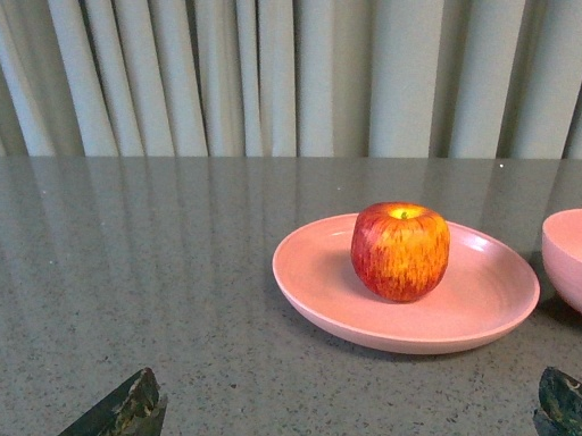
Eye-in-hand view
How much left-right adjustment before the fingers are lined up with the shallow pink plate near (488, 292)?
5.3 in right.

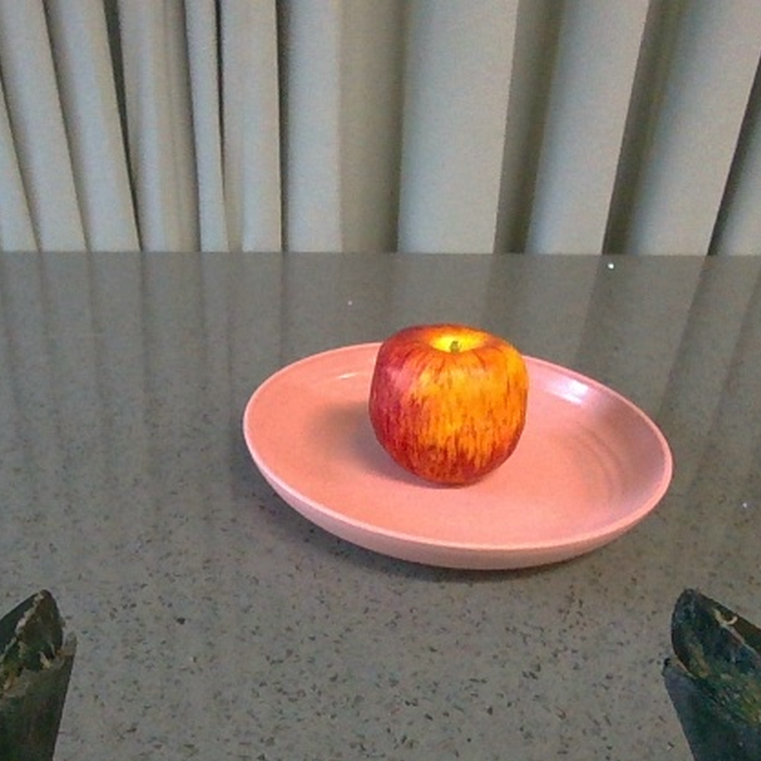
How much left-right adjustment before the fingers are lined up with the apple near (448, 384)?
2.3 in right.

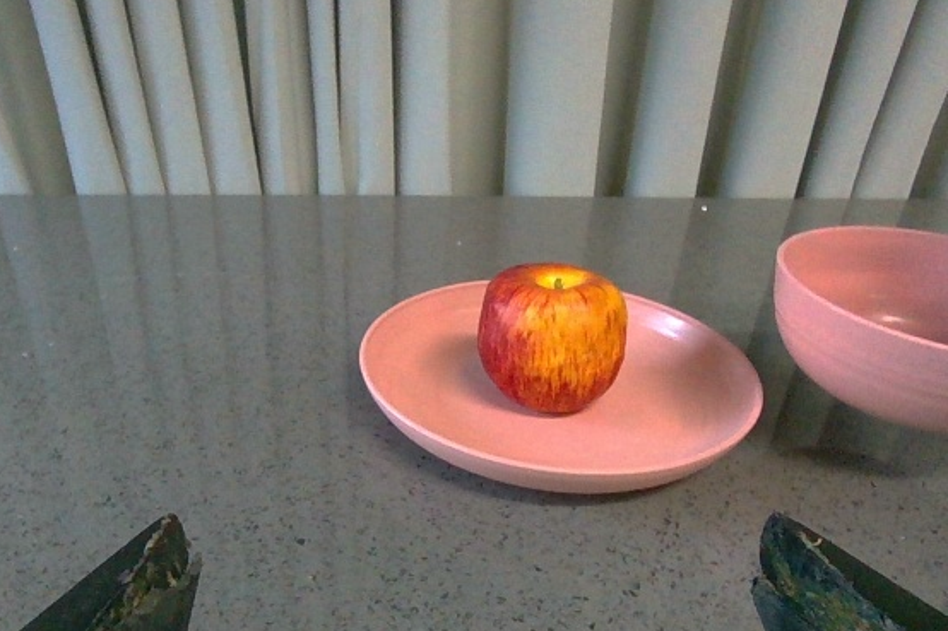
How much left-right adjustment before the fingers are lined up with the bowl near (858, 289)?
9.6 in right.

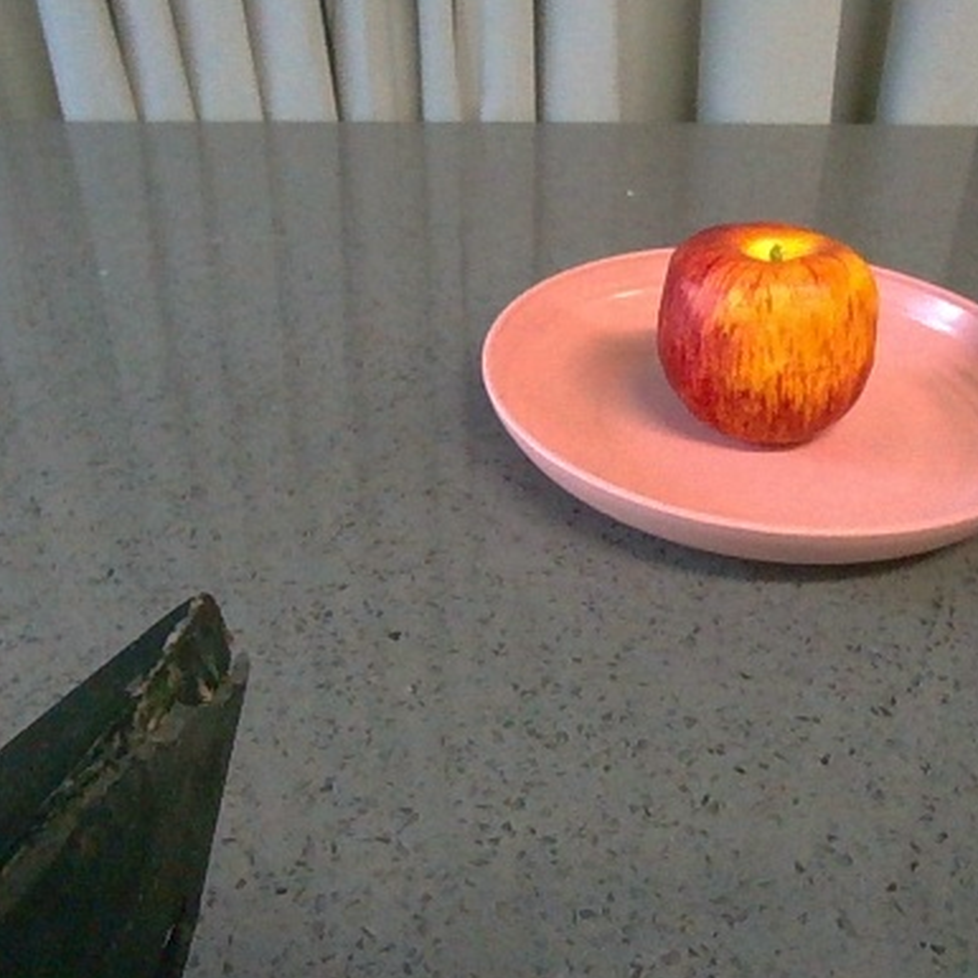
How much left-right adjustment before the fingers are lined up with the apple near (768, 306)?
2.3 in right.

